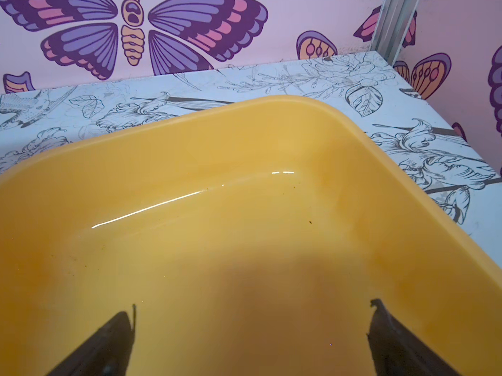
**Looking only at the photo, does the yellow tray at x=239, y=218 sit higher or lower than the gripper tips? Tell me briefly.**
The yellow tray at x=239, y=218 is higher in the photo.

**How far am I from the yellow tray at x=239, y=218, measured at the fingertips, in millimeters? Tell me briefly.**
Approximately 113 millimetres.

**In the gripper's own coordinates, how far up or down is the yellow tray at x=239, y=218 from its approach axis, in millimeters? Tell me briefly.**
The gripper should go 25 millimetres down.

